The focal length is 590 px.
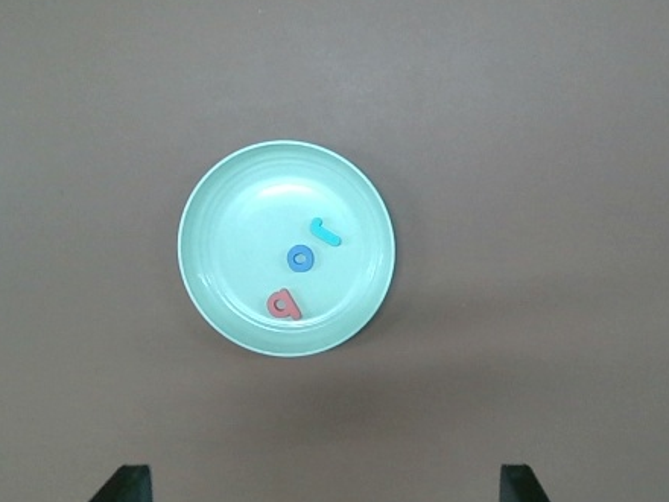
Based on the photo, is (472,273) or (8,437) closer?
(472,273)

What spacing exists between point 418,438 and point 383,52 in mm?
371

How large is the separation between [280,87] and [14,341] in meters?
0.361

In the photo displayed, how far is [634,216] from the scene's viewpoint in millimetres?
539

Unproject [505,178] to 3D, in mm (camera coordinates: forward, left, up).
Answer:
(543, -160, 67)

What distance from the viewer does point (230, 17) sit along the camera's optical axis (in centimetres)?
54.2

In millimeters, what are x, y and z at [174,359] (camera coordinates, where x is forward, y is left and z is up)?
(584, 157, -107)

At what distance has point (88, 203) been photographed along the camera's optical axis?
0.571 metres

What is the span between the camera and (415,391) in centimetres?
57.2

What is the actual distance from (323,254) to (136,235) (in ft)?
0.591

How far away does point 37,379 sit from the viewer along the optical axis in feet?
1.955

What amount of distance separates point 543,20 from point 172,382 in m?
0.490

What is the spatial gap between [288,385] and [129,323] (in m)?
0.165

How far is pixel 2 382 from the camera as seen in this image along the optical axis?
599mm

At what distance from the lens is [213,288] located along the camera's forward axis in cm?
55.9

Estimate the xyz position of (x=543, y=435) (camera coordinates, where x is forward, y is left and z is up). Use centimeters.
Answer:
(56.9, -20.7, -18.3)

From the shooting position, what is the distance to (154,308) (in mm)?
579

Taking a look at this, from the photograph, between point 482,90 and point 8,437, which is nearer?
point 482,90

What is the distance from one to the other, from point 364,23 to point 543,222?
0.812ft

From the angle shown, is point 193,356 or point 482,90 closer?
point 482,90

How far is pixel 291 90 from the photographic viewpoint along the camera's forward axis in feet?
1.792
